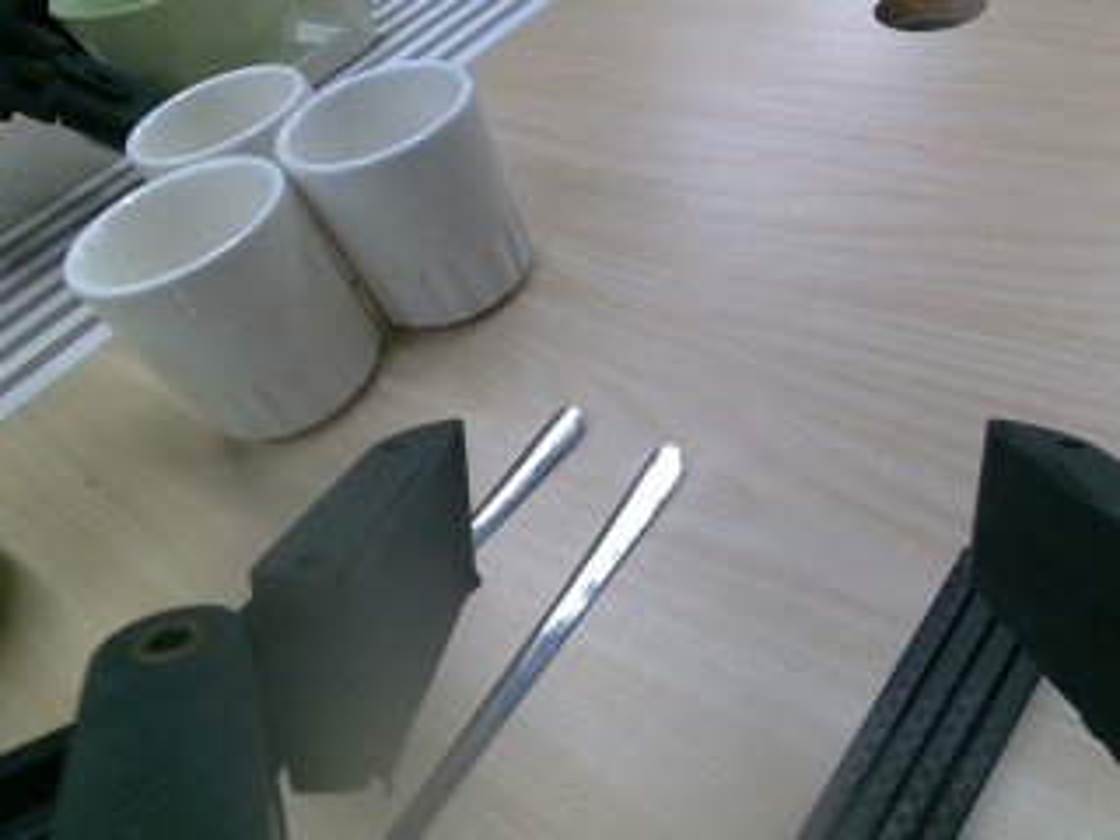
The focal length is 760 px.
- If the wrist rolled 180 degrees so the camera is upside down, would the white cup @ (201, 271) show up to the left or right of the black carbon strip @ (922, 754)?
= right
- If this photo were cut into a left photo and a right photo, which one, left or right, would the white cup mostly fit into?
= left
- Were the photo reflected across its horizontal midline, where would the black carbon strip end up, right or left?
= right
